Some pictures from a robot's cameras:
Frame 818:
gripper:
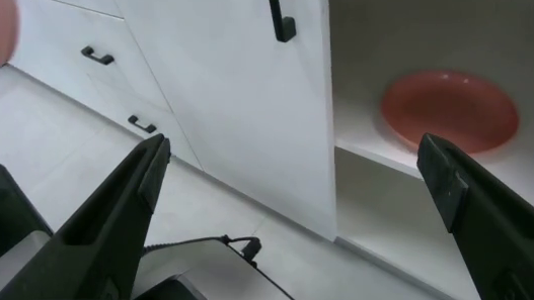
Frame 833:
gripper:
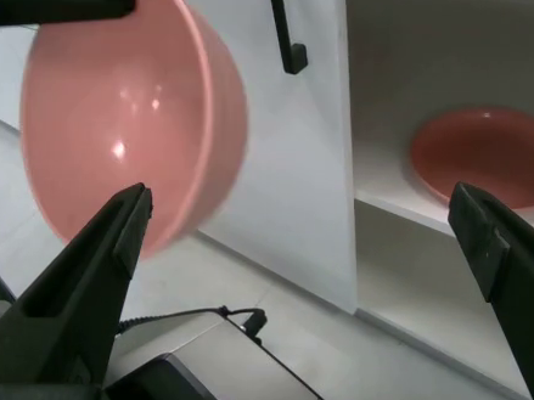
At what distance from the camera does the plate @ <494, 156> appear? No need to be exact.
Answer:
Roughly 45 cm
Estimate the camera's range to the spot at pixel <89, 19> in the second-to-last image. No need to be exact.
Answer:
Roughly 64 cm
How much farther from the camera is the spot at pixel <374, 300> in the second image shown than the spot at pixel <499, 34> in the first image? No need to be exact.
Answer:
14 cm
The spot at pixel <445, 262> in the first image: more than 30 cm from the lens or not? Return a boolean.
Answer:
True
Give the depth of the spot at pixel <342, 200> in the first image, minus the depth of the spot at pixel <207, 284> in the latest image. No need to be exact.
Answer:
-19 cm
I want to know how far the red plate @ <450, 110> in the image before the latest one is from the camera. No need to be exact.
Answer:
Roughly 45 cm
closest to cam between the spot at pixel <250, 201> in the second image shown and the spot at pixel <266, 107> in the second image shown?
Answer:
The spot at pixel <266, 107> in the second image shown
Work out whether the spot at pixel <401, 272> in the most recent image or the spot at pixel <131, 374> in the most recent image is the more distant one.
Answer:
The spot at pixel <401, 272> in the most recent image
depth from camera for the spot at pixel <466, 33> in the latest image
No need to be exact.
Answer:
Roughly 61 cm
